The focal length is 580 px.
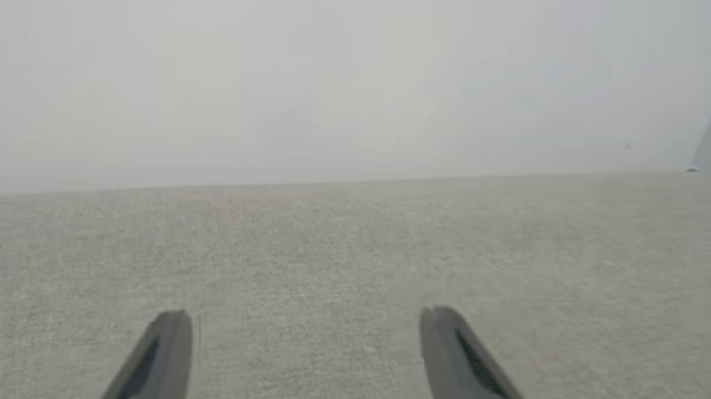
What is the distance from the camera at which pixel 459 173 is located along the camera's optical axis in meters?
0.64

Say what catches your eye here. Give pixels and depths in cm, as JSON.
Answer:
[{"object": "pale wall", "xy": [148, 9], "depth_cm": 45.6}]

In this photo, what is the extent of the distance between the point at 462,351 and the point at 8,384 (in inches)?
7.15

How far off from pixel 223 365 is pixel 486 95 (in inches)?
18.26

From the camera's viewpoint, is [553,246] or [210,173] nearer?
[553,246]

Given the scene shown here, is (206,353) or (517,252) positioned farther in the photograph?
(517,252)

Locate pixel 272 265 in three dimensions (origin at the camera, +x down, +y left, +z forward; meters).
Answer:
(0.031, 0.040, 0.272)

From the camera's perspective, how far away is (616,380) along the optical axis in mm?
226

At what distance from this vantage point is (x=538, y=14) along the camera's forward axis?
0.58 metres

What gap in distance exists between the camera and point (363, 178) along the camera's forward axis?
59.8cm

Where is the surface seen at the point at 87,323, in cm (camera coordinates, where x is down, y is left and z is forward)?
(5.1, 11.1, 22.5)

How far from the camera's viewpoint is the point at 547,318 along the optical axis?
25.6 centimetres

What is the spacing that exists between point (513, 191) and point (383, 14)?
23.4 centimetres

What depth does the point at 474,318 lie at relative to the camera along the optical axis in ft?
0.82

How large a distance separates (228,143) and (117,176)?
105 millimetres

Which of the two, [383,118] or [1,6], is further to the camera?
[383,118]

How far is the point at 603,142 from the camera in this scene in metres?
0.69

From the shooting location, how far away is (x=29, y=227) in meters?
0.29
